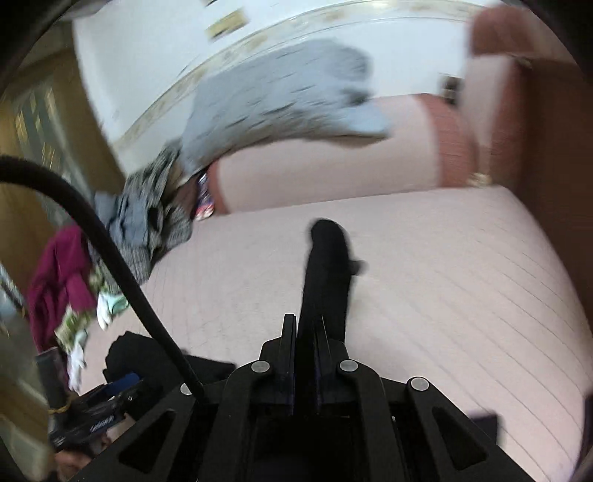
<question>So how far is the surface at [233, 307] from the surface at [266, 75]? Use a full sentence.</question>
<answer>The estimated distance from the surface at [266, 75] to the surface at [233, 307] is 0.589 metres.</answer>
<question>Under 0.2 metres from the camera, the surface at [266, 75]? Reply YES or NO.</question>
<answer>NO</answer>
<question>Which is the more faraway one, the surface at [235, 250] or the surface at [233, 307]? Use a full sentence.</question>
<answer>Given the surface at [235, 250] and the surface at [233, 307], the farther one from the lens is the surface at [235, 250].</answer>
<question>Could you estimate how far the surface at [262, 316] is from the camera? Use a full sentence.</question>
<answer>The distance from the camera to the surface at [262, 316] is 0.306 metres.</answer>
